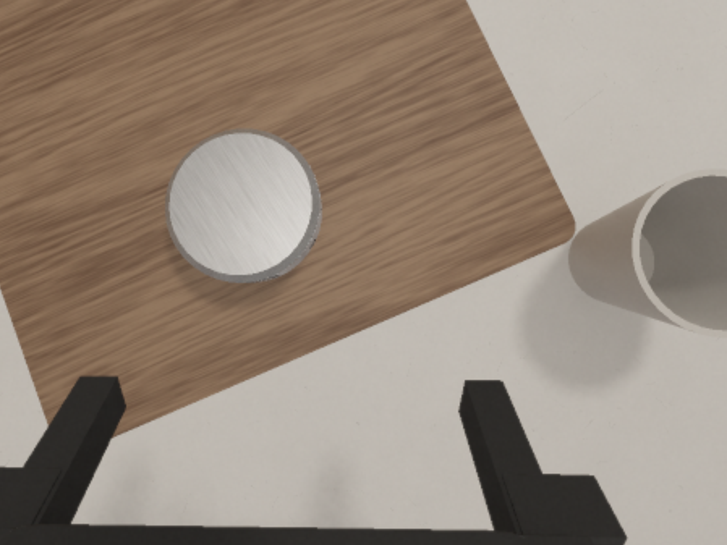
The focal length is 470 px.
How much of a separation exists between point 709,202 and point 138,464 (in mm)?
331

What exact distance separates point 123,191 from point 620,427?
1.061 feet

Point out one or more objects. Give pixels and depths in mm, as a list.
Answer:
- can (243, 206): 242 mm

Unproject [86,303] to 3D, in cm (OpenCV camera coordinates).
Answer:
(-16.9, 1.9, 27.2)

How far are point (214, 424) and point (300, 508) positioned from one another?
0.069 meters

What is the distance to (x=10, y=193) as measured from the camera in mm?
271

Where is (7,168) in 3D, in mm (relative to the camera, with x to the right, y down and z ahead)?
(-224, -65, 271)

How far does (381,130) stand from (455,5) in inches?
3.63

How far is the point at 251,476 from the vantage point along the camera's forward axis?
0.275 m

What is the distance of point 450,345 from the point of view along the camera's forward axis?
28.1 centimetres

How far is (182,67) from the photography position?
0.277 metres

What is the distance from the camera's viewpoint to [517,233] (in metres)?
0.284

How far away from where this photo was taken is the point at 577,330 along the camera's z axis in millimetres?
285

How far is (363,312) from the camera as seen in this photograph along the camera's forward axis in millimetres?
279

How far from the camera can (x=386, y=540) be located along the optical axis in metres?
0.081
